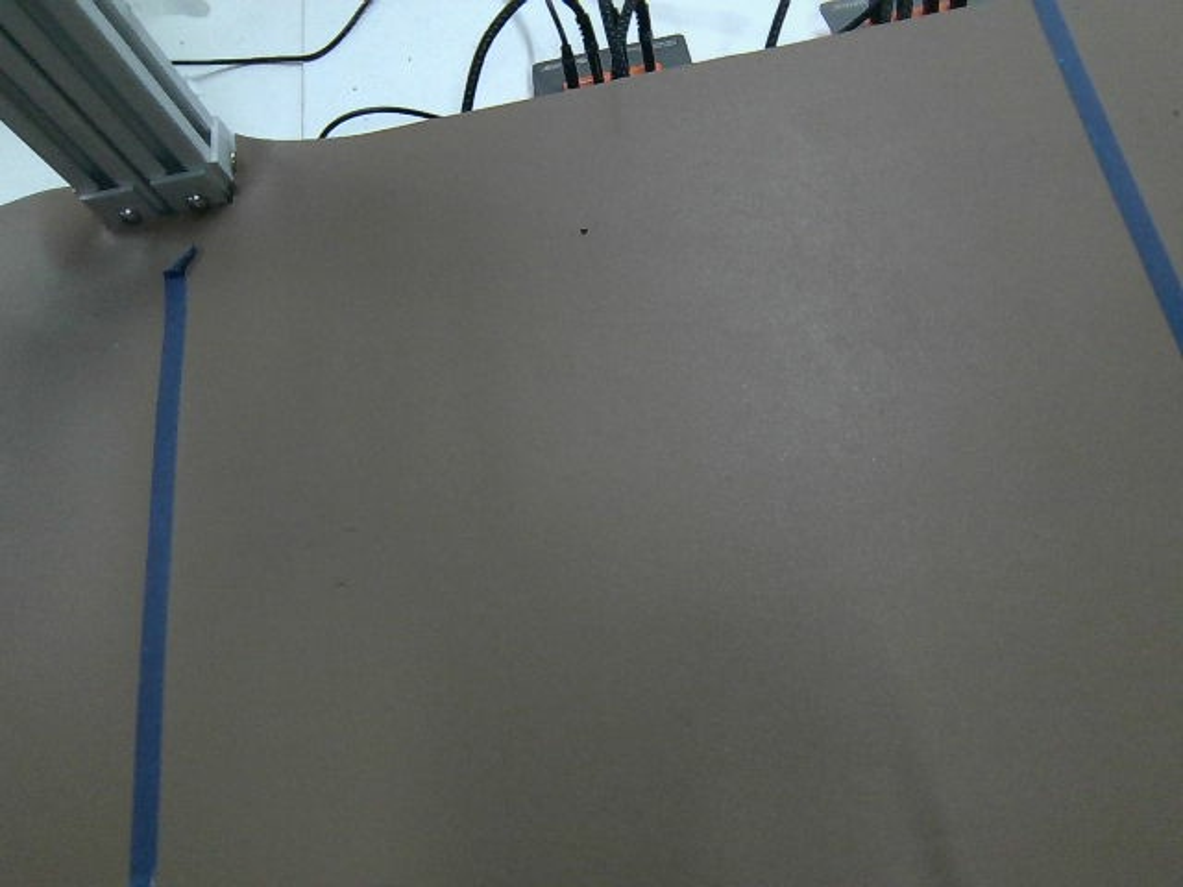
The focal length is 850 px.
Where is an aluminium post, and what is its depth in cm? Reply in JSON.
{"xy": [132, 132], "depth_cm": 35.0}
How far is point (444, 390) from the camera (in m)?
0.35
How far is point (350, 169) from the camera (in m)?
0.40
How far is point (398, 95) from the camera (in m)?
0.55
